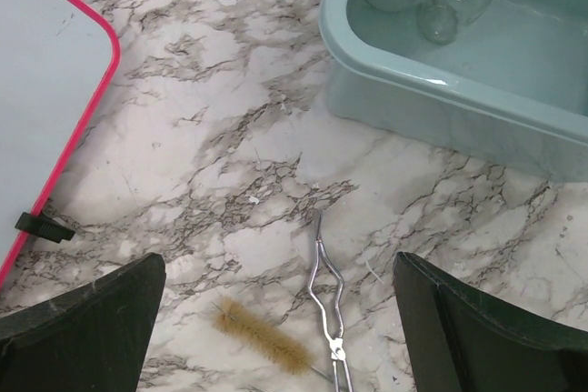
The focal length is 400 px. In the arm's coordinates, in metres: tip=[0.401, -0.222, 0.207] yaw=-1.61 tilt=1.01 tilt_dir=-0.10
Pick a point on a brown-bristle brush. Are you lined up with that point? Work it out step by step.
Brown-bristle brush: pixel (264, 335)
Spot straight below the gripper: (266, 264)
Offset right in the picture ≈ -0.002 m
Offset up in the picture ≈ -0.054 m
Picture right, in the arm's axes = (cos(yaw), sin(yaw)) = (cos(-1.61), sin(-1.61)) = (-0.039, -0.999)
Picture up, in the arm's axes = (-sin(yaw), cos(yaw)) = (0.999, -0.039)
Move = offset right × picture right + offset up × picture up = -0.002 × (-0.039, -0.999) + (-0.054) × (0.999, -0.039) = (-0.054, 0.004) m
New position = tip + move = (0.401, -0.222) + (-0.054, 0.004) = (0.347, -0.218) m
Length of the move = √((-0.054)² + 0.004²) = 0.054 m
Lined up (within 0.02 m)? 0.054 ≥ 0.02, so no
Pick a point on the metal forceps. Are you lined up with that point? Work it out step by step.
Metal forceps: pixel (332, 299)
Spot straight below the gripper: (266, 264)
Offset right in the picture ≈ 0.057 m
Offset up in the picture ≈ -0.030 m
Picture right, in the arm's axes = (cos(yaw), sin(yaw)) = (cos(-1.61), sin(-1.61)) = (-0.039, -0.999)
Picture up, in the arm's axes = (-sin(yaw), cos(yaw)) = (0.999, -0.039)
Move = offset right × picture right + offset up × picture up = 0.057 × (-0.039, -0.999) + (-0.030) × (0.999, -0.039) = (-0.032, -0.056) m
New position = tip + move = (0.401, -0.222) + (-0.032, -0.056) = (0.369, -0.278) m
Length of the move = √((-0.032)² + (-0.056)²) = 0.064 m
Lined up (within 0.02 m)? 0.064 ≥ 0.02, so no
